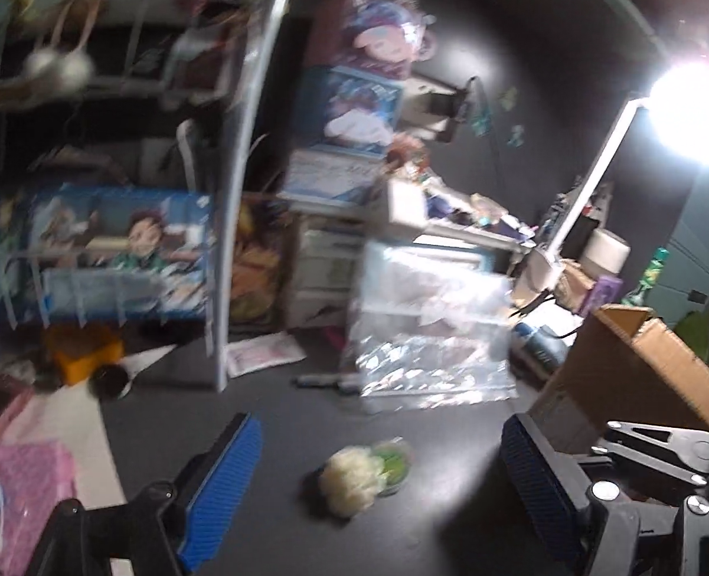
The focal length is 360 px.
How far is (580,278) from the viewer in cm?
61.5

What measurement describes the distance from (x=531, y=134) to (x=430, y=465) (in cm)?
59.1

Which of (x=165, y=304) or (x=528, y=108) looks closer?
(x=165, y=304)

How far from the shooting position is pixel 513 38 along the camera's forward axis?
18.26 inches

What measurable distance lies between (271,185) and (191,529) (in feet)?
1.142

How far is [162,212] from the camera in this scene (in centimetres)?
28.1

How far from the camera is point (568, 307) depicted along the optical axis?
0.638m

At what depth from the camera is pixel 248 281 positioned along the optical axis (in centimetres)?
38.0

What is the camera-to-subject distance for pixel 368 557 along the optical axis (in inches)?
8.33

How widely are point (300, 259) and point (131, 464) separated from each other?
10.26 inches

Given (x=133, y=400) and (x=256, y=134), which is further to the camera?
(x=256, y=134)

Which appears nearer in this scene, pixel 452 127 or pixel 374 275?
pixel 374 275

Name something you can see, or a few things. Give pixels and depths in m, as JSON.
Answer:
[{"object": "small wrapped snack", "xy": [363, 475], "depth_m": 0.244}, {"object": "cardboard box", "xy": [632, 375], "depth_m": 0.212}, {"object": "dark desk", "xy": [325, 570], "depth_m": 0.196}]

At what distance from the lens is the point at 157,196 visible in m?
0.278

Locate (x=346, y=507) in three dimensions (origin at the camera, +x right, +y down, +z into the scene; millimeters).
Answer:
(-9, 164, 235)

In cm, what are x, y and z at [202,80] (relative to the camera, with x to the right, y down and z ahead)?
(-10.2, -13.8, 19.6)

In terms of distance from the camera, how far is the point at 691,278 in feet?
3.217

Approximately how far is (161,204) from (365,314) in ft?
0.730
